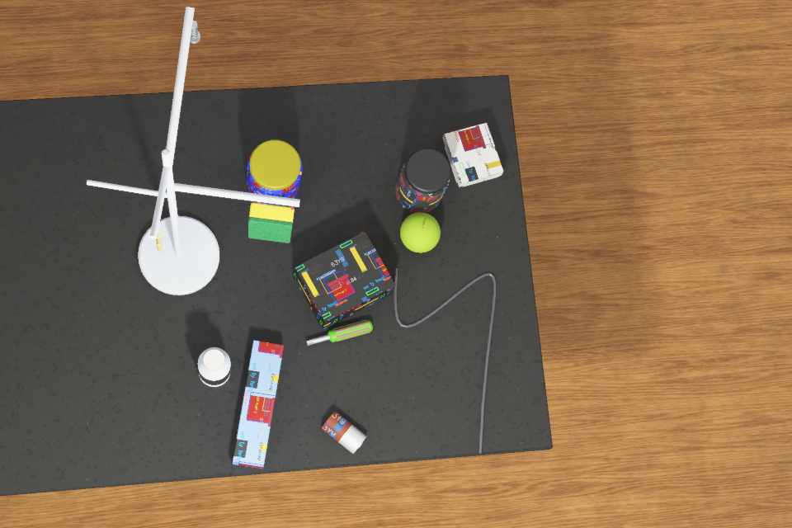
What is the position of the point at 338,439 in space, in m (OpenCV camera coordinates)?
(-0.085, 0.259, 2.190)

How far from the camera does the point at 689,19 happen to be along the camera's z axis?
3.108 metres

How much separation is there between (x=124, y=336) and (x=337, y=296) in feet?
1.062

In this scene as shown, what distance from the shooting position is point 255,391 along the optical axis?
7.155ft

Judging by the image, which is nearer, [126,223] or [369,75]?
[126,223]

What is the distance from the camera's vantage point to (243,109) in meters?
2.322

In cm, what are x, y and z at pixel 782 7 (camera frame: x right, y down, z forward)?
(81.9, -54.3, 313.9)

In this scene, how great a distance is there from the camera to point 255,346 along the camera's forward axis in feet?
7.207

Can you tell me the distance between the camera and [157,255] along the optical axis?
7.338 ft

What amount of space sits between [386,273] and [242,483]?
738 mm

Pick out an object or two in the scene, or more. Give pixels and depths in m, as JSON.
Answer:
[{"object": "screwdriver", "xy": [344, 332], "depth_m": 2.235}, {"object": "sponge", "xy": [271, 222], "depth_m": 1.920}]

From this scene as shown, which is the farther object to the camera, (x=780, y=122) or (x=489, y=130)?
(x=780, y=122)

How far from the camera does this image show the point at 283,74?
2.980m

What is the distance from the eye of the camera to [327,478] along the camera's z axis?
2.797m

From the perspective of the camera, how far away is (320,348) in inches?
88.37

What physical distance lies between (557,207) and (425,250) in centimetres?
77.1

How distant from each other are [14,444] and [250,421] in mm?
345

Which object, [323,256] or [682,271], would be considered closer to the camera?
[323,256]
